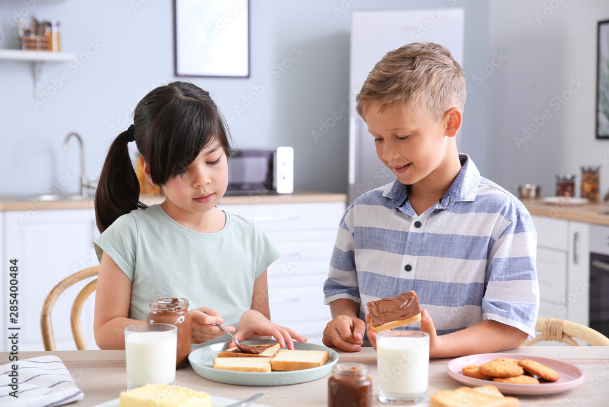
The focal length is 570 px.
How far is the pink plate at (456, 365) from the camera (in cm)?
83.1
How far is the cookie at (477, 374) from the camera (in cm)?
83.0
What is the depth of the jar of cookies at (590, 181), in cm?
291.8
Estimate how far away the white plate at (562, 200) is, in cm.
284.0
